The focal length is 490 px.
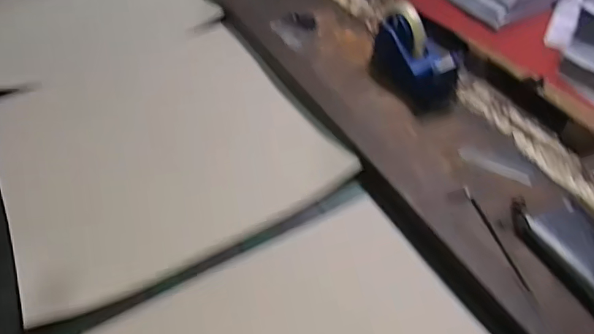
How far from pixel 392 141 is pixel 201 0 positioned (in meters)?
0.512

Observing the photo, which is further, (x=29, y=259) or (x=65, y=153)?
(x=65, y=153)

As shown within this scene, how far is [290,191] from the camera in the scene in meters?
0.681

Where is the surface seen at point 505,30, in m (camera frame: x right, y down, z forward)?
(0.884, -0.578, 2.067)

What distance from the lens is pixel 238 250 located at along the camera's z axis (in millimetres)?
621

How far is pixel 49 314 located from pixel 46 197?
20.4 centimetres

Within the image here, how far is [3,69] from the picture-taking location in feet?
2.751

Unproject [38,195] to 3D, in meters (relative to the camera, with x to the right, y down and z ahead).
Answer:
(-0.367, 0.041, 0.691)

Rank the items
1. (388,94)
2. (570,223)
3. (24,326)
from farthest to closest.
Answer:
(388,94) > (570,223) > (24,326)

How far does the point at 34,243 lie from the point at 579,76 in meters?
1.775

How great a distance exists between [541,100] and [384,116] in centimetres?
130.6

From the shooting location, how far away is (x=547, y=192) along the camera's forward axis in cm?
63.6

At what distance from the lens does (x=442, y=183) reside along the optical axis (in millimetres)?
639

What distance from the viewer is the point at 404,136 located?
0.715m

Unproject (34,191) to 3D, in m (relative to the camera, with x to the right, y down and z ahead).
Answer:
(-0.374, 0.035, 0.693)

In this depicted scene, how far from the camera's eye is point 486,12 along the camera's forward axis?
6.747 ft

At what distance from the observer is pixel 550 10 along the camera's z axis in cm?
205.1

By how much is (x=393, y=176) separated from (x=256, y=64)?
0.346m

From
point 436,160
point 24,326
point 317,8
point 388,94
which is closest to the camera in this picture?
point 24,326

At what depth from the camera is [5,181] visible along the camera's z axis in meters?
0.694

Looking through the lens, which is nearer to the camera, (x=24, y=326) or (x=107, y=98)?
(x=24, y=326)

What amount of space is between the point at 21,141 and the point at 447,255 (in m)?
0.641
